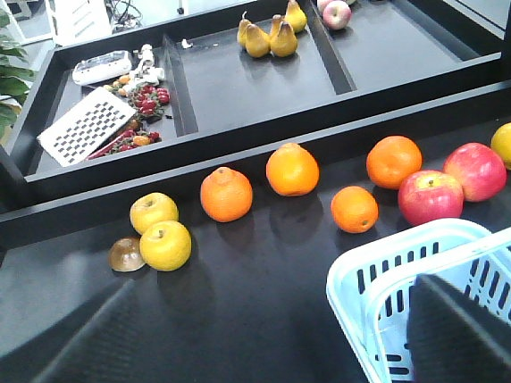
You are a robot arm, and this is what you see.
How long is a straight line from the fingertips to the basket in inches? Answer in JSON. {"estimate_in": 17}
